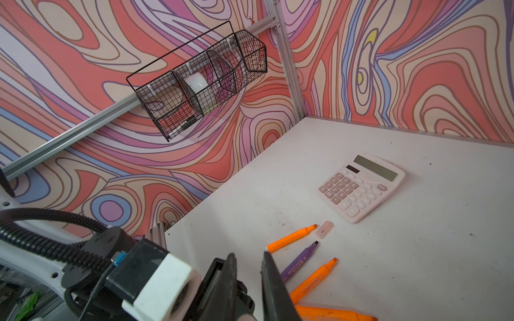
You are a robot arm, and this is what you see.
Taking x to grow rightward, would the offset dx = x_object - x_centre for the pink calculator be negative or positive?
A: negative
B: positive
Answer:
B
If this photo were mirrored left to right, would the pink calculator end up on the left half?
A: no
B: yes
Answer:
B
